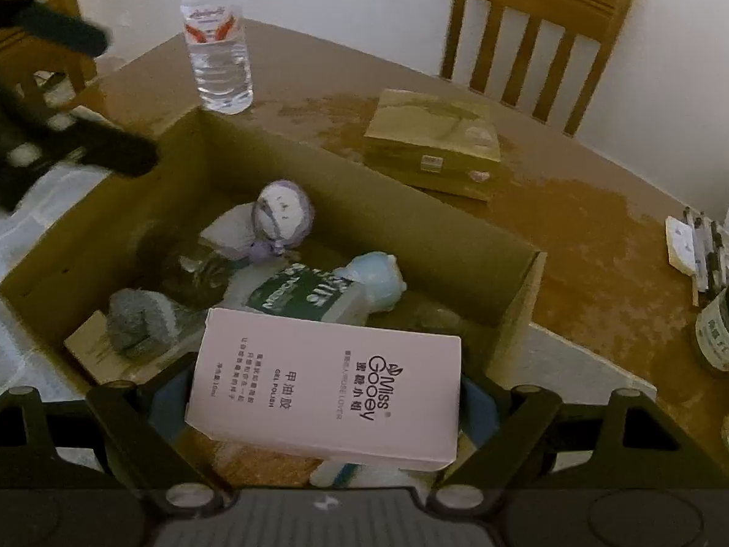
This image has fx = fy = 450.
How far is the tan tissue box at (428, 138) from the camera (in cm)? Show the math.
True size ≈ 12.6 cm
Endpoints: (367, 126), (501, 154)
Apparent size = sqrt((501 - 367)^2 + (154 - 126)^2) = 137 px
Distance = focal length * true size / apparent size = 450 * 12.6 / 137 = 41.4 cm
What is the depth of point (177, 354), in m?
0.279
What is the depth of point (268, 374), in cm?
11.3
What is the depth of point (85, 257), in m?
0.294
